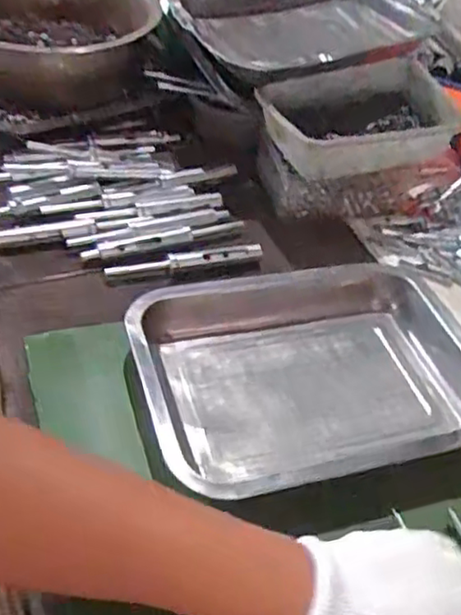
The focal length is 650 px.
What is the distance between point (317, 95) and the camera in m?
0.69

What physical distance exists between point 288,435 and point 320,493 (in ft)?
0.23

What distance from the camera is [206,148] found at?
2.490 feet

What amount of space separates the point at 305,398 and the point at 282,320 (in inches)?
2.97

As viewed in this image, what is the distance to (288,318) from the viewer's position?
1.781 ft

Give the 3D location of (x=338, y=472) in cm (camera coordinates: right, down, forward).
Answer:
(6.9, 10.6, 41.3)

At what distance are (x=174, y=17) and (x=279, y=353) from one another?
1.315 ft

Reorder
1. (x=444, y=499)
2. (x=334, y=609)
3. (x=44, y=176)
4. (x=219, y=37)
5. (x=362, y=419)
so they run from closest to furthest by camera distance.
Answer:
1. (x=334, y=609)
2. (x=444, y=499)
3. (x=362, y=419)
4. (x=44, y=176)
5. (x=219, y=37)

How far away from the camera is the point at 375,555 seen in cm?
33.1

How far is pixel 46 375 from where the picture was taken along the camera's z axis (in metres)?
0.48

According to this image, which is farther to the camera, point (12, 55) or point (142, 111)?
point (142, 111)

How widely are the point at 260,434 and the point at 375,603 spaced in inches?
6.89

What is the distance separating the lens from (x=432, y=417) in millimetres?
494

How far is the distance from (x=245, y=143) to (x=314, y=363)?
0.32 metres

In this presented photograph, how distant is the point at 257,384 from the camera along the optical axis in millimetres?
498

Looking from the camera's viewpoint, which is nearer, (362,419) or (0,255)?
(362,419)

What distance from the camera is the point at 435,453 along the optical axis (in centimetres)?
43.6

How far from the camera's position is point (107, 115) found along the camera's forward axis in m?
0.72

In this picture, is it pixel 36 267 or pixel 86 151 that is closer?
pixel 36 267

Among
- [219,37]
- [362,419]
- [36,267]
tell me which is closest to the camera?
[362,419]

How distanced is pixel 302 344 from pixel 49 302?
0.698 ft

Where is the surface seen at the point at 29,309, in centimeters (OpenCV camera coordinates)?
(-16.5, 0.2, 54.1)

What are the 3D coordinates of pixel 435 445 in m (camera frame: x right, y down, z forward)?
(0.139, 0.094, 0.438)
